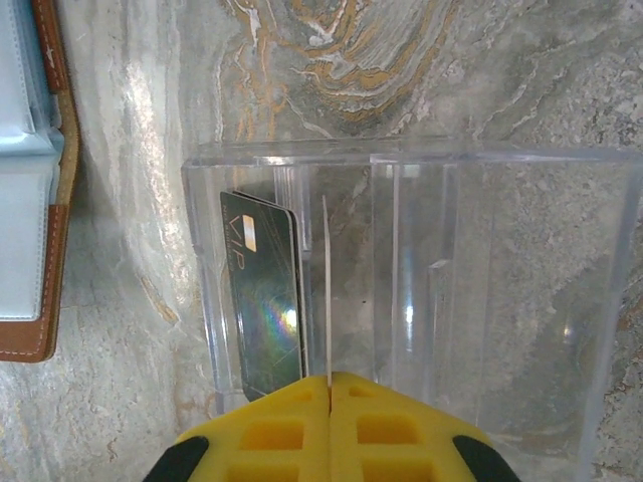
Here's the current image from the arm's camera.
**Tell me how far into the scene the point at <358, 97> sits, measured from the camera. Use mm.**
Estimated at 134 mm.

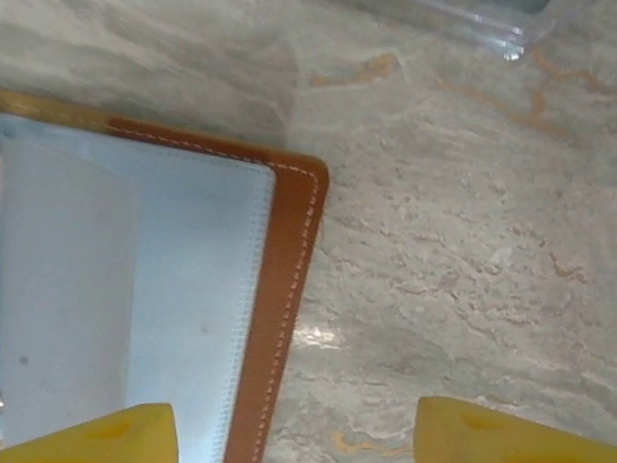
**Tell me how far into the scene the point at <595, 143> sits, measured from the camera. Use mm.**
Estimated at 156 mm.

